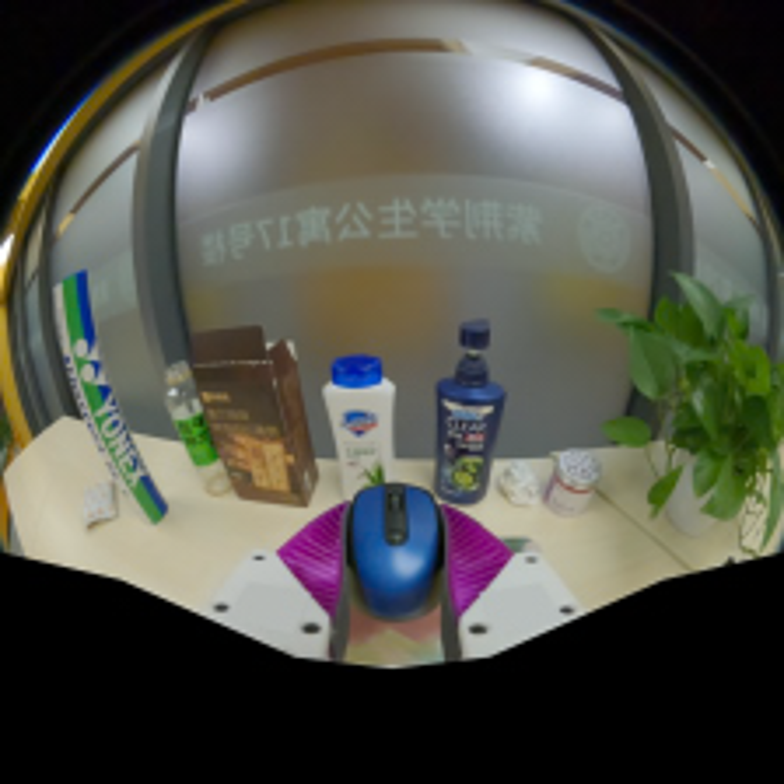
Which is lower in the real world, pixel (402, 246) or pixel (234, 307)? pixel (234, 307)
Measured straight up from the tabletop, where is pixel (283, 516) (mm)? 0
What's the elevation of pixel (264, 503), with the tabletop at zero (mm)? 0
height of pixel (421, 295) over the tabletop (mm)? 244
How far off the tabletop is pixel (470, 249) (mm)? 318
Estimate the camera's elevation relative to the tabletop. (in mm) 324
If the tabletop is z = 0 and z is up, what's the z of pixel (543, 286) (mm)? 267
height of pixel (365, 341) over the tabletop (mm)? 168
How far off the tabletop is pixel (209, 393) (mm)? 184
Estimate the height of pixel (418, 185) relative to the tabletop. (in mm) 421
